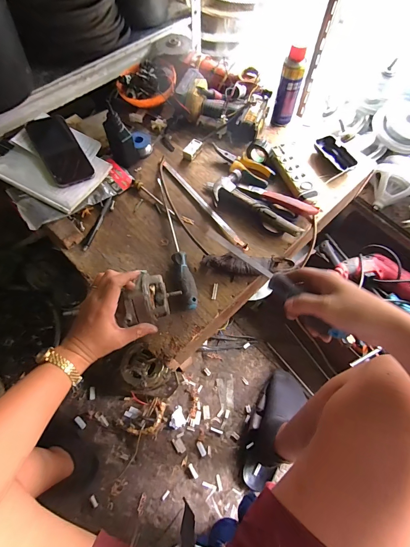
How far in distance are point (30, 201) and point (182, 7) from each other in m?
0.696

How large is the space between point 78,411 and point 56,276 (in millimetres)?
369

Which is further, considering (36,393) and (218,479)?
(218,479)

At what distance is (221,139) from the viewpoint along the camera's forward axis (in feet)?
2.353

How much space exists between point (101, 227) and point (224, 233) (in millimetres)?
257

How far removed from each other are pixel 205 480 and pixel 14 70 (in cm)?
98.1

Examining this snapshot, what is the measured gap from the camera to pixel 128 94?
73.2 cm

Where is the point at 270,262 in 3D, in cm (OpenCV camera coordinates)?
(12.2, -2.0, 55.0)

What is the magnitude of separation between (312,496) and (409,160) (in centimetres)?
76.2

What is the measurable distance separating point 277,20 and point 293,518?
1.129 meters

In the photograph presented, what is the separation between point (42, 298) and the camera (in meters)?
0.810

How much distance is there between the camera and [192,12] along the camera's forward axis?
0.768 meters

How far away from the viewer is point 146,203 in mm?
629

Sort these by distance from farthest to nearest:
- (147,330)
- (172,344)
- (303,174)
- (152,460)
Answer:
(152,460)
(303,174)
(172,344)
(147,330)

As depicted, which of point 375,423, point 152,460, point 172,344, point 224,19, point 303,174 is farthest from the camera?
point 224,19

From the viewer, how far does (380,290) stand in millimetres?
740

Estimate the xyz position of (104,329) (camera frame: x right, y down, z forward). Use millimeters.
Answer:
(-141, 78, 408)

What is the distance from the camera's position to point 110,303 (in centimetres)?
40.8

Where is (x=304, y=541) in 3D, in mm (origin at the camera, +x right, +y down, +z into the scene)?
(117, 315, 345)

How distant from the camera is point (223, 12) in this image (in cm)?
85.0

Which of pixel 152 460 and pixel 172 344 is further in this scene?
pixel 152 460

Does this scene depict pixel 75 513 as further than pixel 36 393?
Yes

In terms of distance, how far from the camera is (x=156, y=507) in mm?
663
